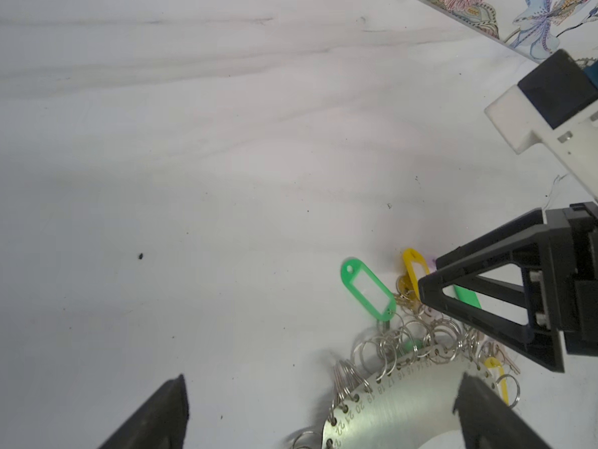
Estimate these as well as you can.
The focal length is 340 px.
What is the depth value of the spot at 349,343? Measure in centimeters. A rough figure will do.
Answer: 22
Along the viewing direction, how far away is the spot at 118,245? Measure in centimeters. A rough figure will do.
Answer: 18
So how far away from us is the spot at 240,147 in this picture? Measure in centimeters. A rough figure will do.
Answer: 23
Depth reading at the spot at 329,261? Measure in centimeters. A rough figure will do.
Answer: 24
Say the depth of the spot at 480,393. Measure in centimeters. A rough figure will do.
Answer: 8
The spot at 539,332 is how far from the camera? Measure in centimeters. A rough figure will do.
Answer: 17
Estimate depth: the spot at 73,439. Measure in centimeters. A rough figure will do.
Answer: 15
